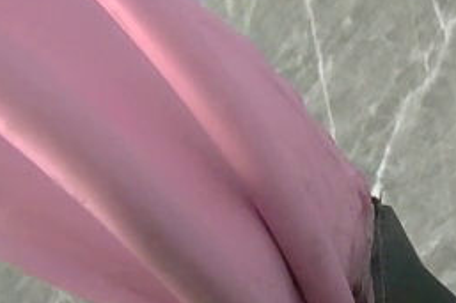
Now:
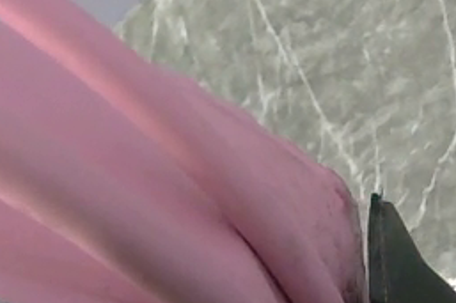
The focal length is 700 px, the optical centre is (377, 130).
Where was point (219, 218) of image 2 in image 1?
moved
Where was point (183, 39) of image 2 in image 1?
hidden
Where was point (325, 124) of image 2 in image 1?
hidden
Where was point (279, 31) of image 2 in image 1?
hidden
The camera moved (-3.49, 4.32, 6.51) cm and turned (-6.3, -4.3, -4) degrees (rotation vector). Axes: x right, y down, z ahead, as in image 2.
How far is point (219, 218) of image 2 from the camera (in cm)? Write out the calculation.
Same point in image 1: it moved, so can't triangulate
Depth by eye: about 7.7 cm
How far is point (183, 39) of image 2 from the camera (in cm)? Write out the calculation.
Same point in image 1: hidden, so can't triangulate
Depth by eye: about 69.3 cm
